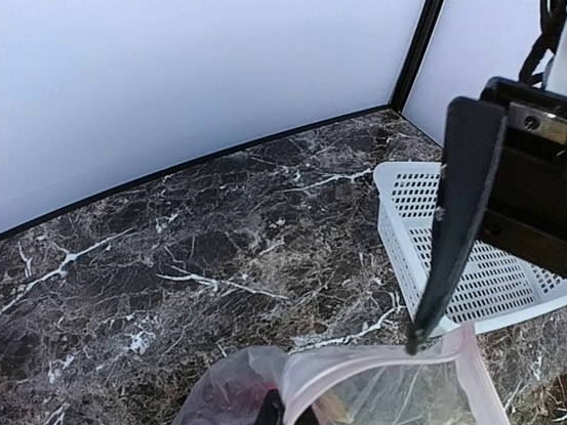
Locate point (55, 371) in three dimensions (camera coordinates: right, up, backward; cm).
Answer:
(-26.3, -18.3, -31.8)

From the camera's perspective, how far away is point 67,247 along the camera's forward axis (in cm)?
42.9

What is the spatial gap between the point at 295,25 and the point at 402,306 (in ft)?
1.548

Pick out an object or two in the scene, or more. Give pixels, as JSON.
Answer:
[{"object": "pinkish zipper strip", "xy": [374, 362]}]

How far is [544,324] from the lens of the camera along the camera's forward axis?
0.453 meters

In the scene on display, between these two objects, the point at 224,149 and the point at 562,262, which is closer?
the point at 562,262

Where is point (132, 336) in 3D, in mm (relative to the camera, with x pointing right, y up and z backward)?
(-176, -145, -369)

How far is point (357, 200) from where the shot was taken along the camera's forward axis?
575 millimetres

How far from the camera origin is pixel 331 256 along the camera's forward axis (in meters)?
0.491

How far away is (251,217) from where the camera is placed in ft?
1.694

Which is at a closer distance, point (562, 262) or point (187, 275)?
point (562, 262)

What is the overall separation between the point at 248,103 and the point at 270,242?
258 millimetres

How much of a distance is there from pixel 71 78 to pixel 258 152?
0.341 m

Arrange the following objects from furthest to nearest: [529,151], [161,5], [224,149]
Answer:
[224,149] → [161,5] → [529,151]

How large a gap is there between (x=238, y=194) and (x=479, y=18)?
634 mm

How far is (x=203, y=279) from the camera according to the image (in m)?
0.436

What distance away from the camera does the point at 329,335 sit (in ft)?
1.346

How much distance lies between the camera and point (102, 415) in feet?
0.984
